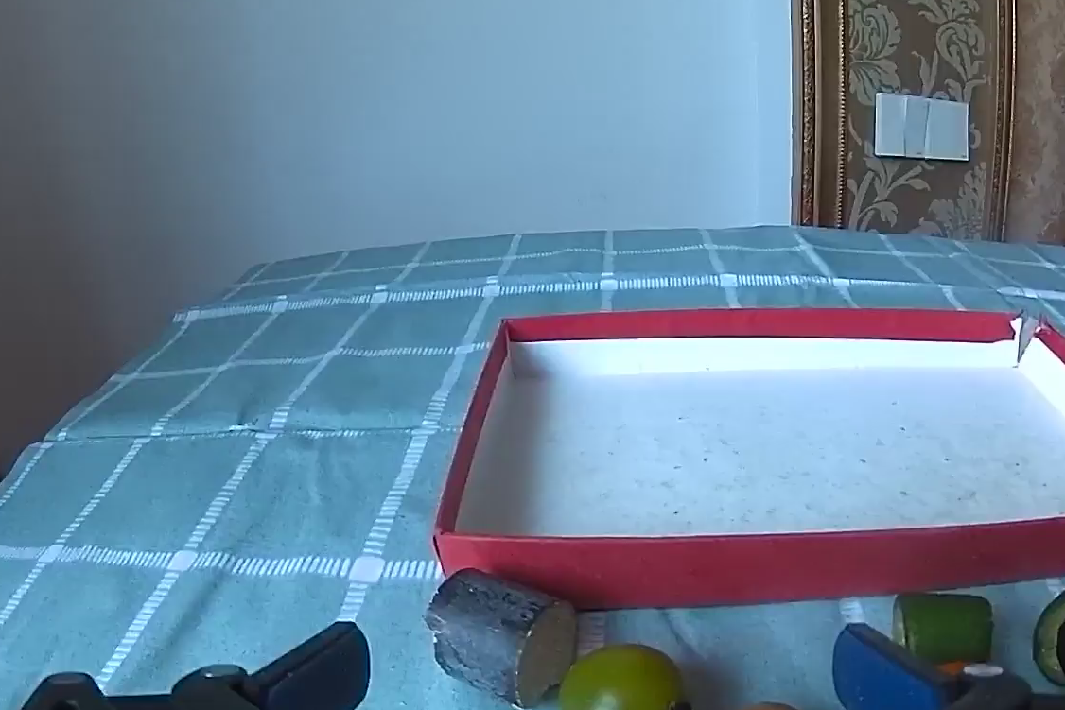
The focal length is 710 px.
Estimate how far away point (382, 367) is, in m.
0.422
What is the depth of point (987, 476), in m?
0.291
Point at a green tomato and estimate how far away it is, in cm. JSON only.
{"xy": [624, 692], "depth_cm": 17.4}
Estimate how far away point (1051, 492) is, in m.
0.278
